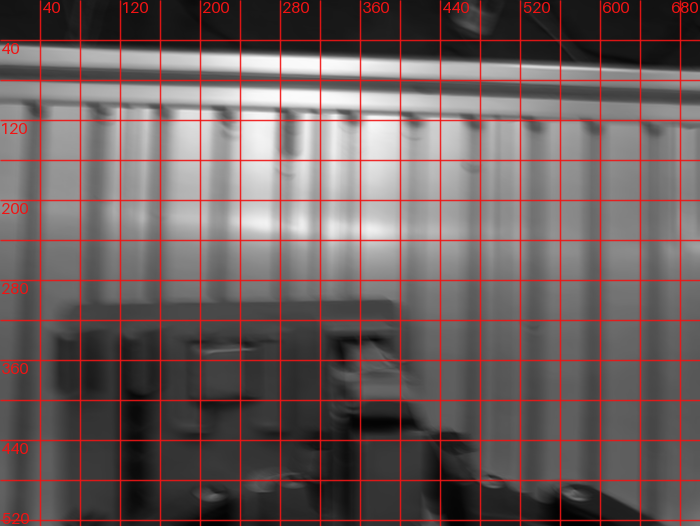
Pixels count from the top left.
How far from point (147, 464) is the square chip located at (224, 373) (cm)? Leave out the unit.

7.4

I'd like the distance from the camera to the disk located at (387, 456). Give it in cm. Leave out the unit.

12.5

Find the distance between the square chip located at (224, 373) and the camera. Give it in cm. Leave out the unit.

26.5

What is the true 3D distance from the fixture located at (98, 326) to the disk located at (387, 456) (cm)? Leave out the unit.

22.0

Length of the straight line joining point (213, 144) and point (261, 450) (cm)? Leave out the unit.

19.2

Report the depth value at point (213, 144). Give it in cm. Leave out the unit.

29.0

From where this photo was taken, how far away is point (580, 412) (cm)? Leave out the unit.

28.7

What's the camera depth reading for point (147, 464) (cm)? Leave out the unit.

26.8

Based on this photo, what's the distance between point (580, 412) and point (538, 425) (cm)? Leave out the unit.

2.9

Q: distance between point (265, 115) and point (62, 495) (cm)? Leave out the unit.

26.3

